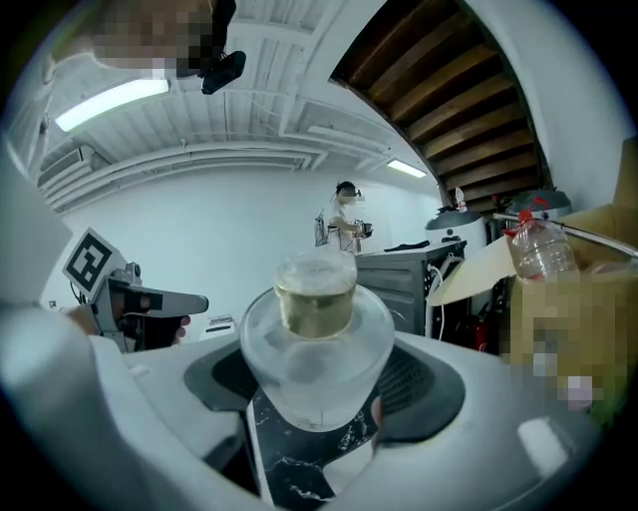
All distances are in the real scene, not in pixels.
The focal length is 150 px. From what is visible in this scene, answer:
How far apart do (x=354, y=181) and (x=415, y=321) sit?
274.0cm

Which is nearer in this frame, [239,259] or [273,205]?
[239,259]

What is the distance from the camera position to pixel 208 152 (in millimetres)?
1350

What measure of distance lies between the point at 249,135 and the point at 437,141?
226.9cm

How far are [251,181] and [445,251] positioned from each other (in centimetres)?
226.6

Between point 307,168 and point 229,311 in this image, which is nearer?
point 229,311

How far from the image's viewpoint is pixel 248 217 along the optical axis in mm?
1877

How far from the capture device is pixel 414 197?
3573 mm

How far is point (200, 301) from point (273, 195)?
2139 mm

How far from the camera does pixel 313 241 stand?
2260 millimetres

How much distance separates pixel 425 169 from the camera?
3.009 metres

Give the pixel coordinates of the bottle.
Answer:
(317, 343)

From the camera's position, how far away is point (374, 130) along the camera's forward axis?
1.830 metres

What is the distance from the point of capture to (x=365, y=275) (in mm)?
790

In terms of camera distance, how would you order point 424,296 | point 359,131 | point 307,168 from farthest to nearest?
point 307,168
point 359,131
point 424,296

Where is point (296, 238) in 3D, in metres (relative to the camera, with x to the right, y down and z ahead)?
(-0.321, -0.223, 2.152)

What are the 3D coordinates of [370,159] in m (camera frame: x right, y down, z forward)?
(0.899, -1.644, 2.301)

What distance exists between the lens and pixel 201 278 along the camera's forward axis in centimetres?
158.0
